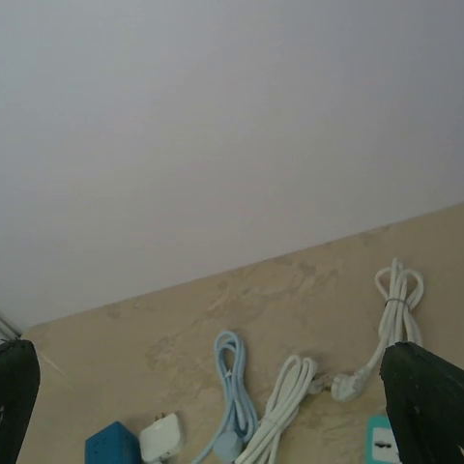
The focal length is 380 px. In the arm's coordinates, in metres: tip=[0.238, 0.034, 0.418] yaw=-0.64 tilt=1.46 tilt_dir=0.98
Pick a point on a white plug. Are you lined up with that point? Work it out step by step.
White plug: at (344, 386)
Where the gripper would land if it went straight down: below the image
Gap right in the image: about -0.001 m
Gap up in the image: about 0.231 m
Image right, in the arm's axes = (cos(yaw), sin(yaw)) = (cos(-0.64), sin(-0.64)) = (0.802, -0.597)
Image up, in the arm's axes = (-sin(yaw), cos(yaw)) = (0.597, 0.802)
Move = gap right * image right + gap up * image up = -0.001 * (0.802, -0.597) + 0.231 * (0.597, 0.802) = (0.137, 0.186) m
Target = tip + move = (0.238, 0.034) + (0.137, 0.186) = (0.375, 0.220) m
Distance to move = sqrt(0.137^2 + 0.186^2) = 0.231 m
Lined up (within 0.02 m)? 0.231 >= 0.02, so no
